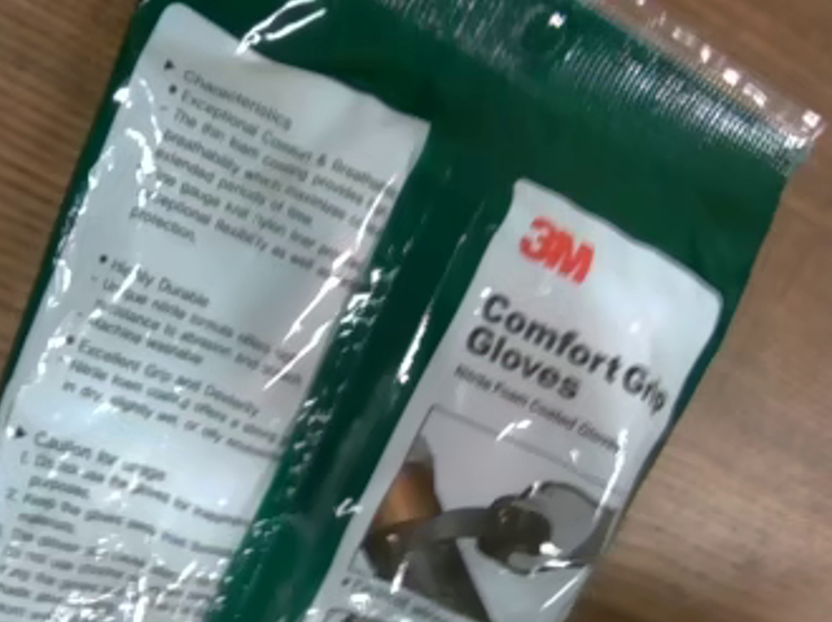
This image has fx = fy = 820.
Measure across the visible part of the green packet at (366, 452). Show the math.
Real size ≈ 12.7 cm
Edges: (33, 297), (597, 561)
Size in the image = √((597 − 33)² + (561 − 297)²) = 623 px
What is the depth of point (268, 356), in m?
0.152
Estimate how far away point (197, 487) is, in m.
0.154
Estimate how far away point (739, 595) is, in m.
0.211
